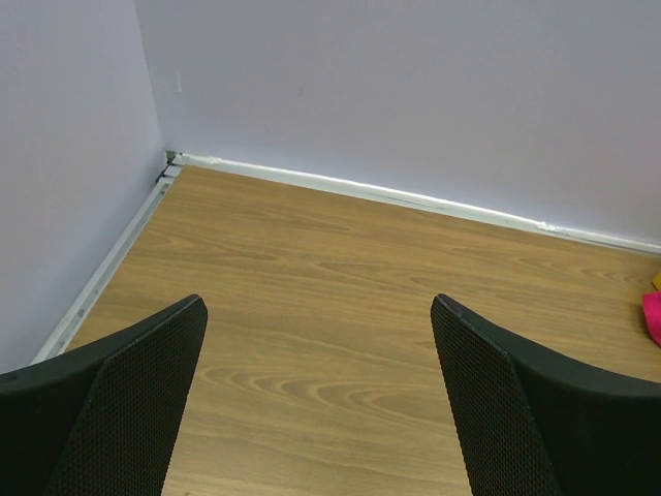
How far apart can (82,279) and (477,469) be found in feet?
1.70

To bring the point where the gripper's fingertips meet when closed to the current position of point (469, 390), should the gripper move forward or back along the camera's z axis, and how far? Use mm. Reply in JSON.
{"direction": "back", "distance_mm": 39}

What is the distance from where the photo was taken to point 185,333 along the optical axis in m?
0.13

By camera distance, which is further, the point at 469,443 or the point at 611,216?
the point at 611,216

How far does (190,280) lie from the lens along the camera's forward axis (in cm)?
47.6

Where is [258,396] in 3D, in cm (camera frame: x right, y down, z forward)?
(-7.3, 14.0, 39.5)

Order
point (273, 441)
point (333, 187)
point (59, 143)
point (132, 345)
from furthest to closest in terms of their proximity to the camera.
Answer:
point (333, 187), point (59, 143), point (273, 441), point (132, 345)

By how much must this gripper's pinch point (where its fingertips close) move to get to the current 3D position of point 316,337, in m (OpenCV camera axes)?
(-0.012, 0.074, 0.298)

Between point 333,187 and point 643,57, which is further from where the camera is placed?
point 333,187

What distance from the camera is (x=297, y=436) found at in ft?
1.23

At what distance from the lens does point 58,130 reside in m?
0.41

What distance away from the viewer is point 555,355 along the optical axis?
0.290 ft

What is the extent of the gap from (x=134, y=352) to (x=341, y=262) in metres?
0.43

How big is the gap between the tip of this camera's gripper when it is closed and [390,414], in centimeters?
29.6

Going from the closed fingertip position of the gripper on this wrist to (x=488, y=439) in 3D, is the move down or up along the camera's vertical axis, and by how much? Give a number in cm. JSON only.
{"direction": "down", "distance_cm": 2.7}

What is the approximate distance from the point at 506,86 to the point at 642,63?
147mm

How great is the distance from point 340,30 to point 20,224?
1.333 ft

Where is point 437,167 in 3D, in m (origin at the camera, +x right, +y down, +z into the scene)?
(0.157, -0.128, 0.608)

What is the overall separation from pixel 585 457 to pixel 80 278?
54.9cm

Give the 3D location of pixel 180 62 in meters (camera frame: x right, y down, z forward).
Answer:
(-0.208, -0.258, 0.544)

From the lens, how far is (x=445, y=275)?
536 millimetres

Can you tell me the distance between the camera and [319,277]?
50.4cm

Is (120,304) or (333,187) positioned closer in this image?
(120,304)

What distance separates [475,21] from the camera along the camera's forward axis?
0.46m

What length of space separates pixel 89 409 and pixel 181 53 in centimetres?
56.5

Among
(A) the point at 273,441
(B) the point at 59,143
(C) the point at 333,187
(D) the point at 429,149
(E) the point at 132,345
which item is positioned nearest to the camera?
(E) the point at 132,345

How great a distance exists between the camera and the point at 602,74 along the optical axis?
481 mm
